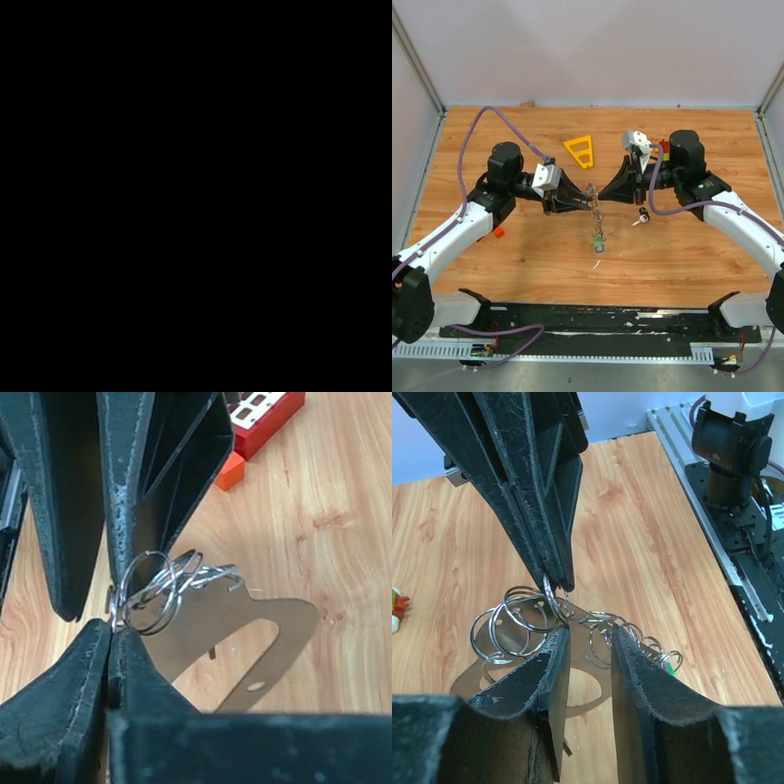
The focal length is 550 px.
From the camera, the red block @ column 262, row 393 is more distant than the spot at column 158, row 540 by 35.2 centimetres.
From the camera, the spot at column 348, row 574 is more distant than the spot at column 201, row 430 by 26.6 centimetres.
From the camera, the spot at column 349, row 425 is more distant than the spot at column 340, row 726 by 50.2 centimetres.
